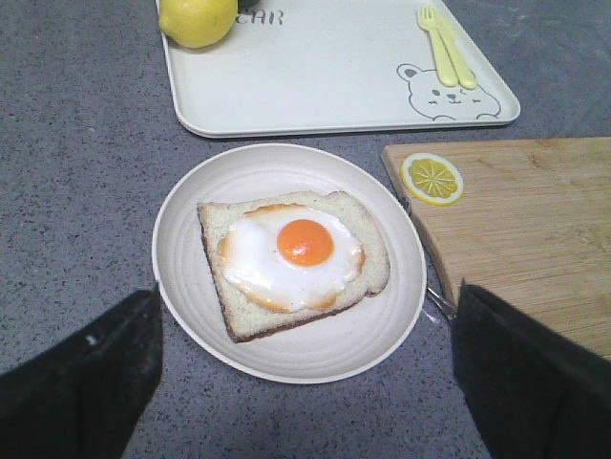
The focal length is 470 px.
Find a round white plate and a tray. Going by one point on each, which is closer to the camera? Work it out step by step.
Round white plate: pixel (334, 348), depth ≈ 32.3 cm
Tray: pixel (315, 66), depth ≈ 51.5 cm
Comparison: 32.3 < 51.5
Closer: round white plate
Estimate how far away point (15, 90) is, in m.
0.404
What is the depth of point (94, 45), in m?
0.459
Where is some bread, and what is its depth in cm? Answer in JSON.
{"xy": [249, 320], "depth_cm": 30.7}
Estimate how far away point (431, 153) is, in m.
0.450
